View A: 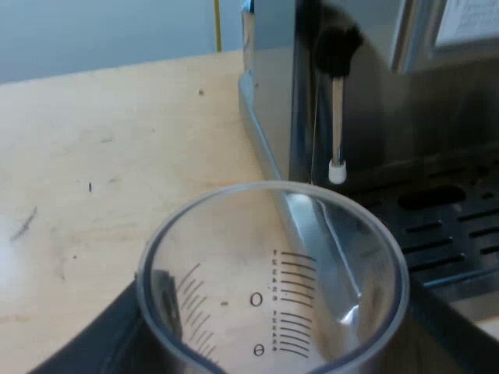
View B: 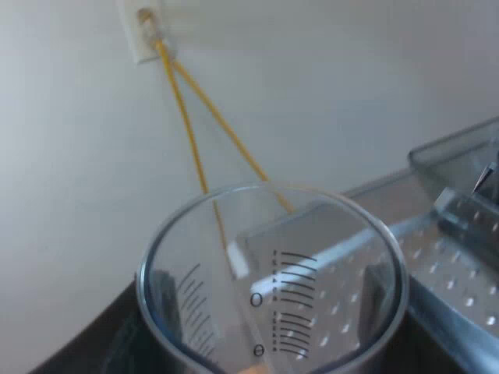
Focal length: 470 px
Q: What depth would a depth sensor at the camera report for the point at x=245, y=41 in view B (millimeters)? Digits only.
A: 1026
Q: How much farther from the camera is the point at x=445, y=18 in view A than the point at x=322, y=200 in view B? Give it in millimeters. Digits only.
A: 62
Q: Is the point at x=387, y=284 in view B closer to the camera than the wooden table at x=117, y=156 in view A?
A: yep
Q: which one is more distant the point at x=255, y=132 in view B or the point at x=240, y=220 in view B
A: point at x=255, y=132 in view B
